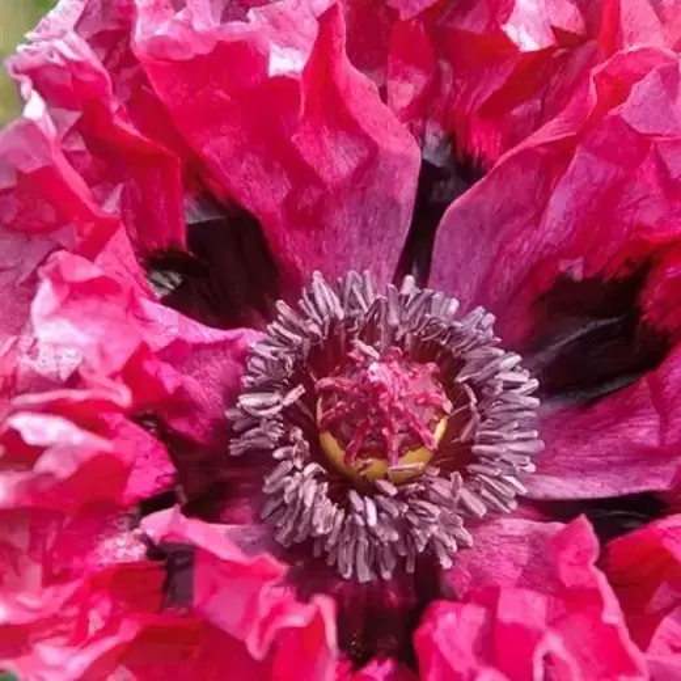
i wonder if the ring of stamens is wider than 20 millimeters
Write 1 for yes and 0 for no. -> 1
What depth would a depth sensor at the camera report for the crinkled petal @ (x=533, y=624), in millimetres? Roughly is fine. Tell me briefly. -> Maybe 295 millimeters.
